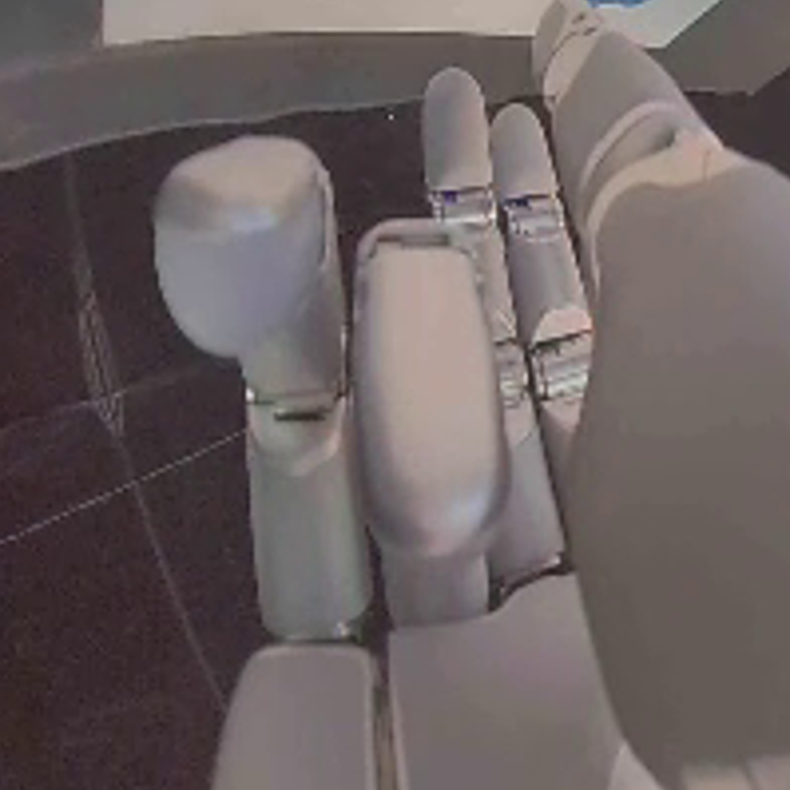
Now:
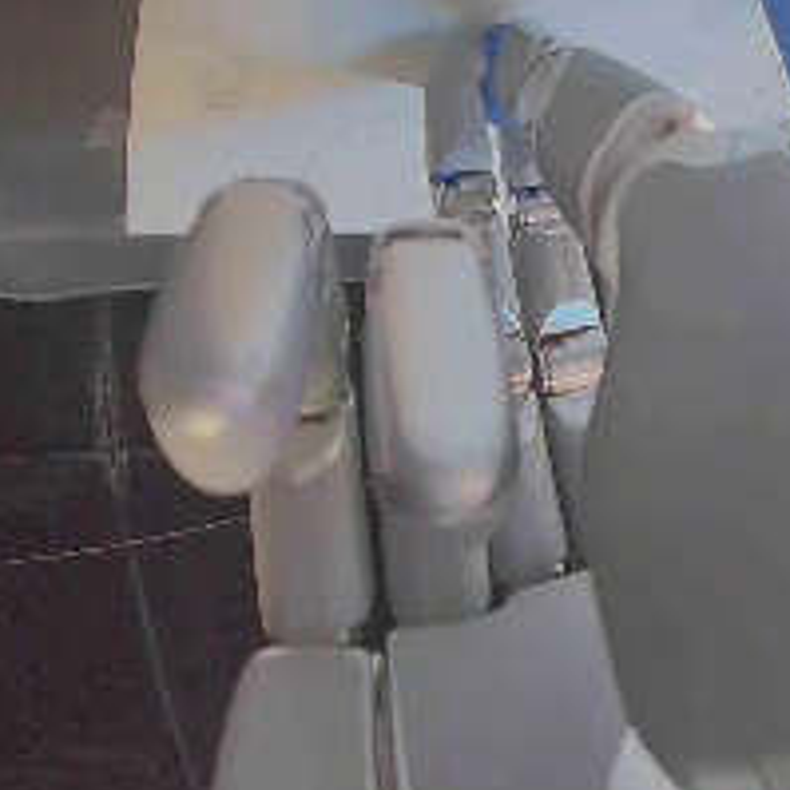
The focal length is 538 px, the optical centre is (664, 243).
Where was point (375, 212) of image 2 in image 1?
out of view
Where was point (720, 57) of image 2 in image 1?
out of view
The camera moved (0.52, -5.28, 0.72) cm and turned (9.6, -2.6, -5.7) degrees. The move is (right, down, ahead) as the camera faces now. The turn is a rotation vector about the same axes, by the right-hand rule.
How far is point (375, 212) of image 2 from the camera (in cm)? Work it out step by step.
Match in image 1: out of view, so can't triangulate
Depth by eye ≈ 21.5 cm
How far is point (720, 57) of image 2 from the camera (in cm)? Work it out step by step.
Match in image 1: out of view, so can't triangulate
Depth by eye ≈ 20.7 cm
